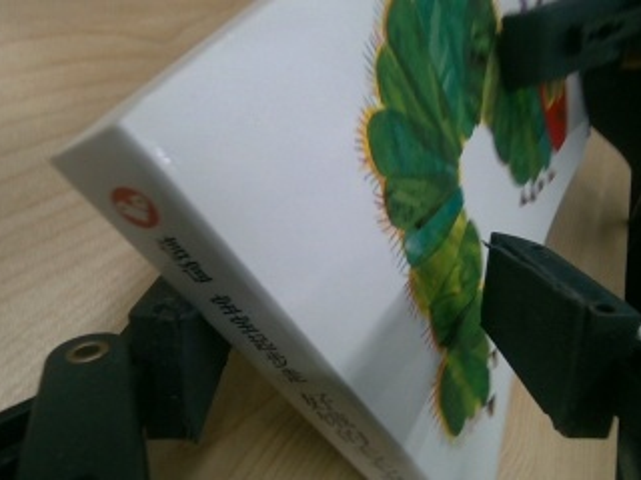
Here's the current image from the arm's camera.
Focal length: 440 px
the surface at (21, 151) range from camera: 12 centimetres
the surface at (87, 249) / the surface at (601, 397) distance: 12 centimetres
further back: the surface at (87, 249) or the surface at (513, 347): the surface at (87, 249)
z offset the surface at (227, 419) from the surface at (601, 397): 5 centimetres
distance from camera to the surface at (529, 267): 8 centimetres
depth reading for the surface at (91, 153): 5 centimetres
the surface at (91, 153) → the surface at (513, 347) length: 8 centimetres
line length the surface at (21, 151) to the surface at (227, 419): 10 centimetres
